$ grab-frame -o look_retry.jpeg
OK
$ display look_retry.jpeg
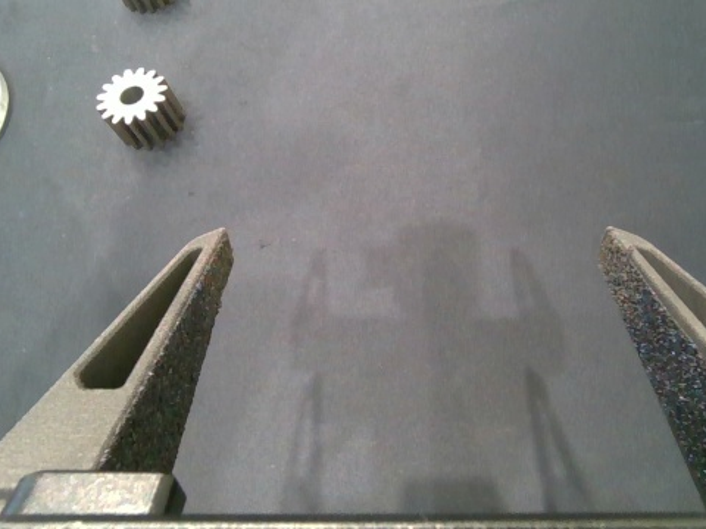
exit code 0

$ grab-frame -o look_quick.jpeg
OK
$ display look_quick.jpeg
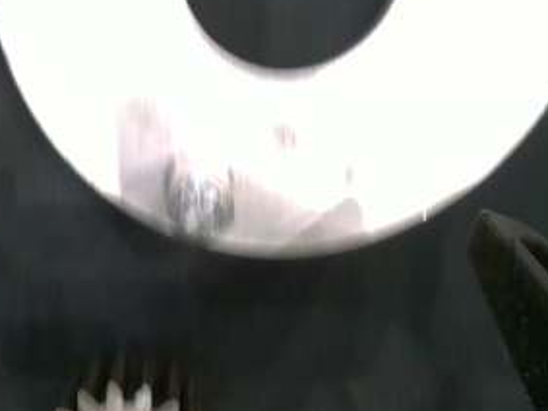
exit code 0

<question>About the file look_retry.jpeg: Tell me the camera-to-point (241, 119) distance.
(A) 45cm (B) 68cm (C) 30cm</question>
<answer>(C) 30cm</answer>
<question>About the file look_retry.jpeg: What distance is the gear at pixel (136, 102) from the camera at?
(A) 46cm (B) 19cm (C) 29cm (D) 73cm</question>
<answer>(C) 29cm</answer>
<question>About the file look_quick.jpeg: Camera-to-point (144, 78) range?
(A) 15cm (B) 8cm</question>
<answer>(A) 15cm</answer>
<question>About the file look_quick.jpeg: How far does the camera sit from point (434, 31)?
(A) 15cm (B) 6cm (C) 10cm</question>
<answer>(A) 15cm</answer>
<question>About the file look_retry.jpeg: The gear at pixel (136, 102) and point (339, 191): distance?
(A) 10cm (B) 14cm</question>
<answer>(B) 14cm</answer>
